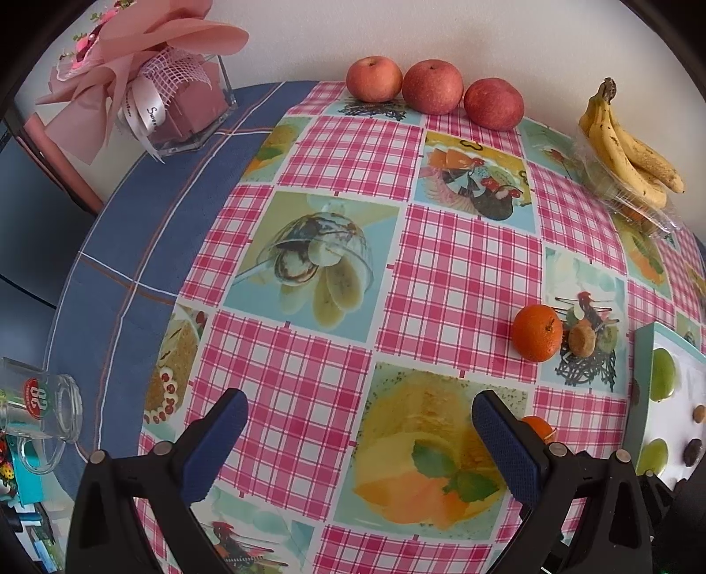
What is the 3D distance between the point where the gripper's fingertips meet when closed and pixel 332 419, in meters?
0.05

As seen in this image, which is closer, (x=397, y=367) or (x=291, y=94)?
(x=397, y=367)

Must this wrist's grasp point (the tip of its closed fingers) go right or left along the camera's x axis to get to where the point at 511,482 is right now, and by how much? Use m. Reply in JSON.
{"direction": "right", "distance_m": 0.053}

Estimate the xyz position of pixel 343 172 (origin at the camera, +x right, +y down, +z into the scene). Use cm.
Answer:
(-1.3, -12.3, 22.0)

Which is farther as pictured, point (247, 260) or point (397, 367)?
point (247, 260)

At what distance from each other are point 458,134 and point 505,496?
0.34 meters

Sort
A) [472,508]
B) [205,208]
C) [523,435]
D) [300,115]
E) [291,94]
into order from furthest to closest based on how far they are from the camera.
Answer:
[291,94], [300,115], [205,208], [472,508], [523,435]

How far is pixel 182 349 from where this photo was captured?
0.590ft

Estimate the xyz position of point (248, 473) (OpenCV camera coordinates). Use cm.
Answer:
(-7.4, 11.0, 14.9)

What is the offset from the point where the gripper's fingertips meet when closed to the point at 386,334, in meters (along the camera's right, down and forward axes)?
(0.019, -0.020, 0.046)

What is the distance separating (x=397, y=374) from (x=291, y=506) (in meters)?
0.12

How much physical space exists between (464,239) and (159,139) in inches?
15.97

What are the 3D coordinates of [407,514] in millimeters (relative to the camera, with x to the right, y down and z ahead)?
(32, 131, 136)

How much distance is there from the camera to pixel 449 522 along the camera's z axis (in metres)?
0.13

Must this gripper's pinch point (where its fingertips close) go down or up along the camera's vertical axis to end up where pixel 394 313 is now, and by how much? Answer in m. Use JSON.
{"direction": "up", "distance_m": 0.033}

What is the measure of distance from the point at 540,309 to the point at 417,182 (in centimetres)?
14.4

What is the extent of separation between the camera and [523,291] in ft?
0.59

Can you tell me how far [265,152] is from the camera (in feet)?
0.79

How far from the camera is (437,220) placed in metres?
0.20

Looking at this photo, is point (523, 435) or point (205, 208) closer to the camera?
point (523, 435)

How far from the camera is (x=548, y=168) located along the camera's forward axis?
22.7 cm

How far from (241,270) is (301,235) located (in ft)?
0.18

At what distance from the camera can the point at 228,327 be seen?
0.18 m

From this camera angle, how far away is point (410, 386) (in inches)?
6.48

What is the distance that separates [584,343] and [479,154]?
205mm

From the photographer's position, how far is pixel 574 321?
0.557 feet

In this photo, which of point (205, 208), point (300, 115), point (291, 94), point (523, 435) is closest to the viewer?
point (523, 435)
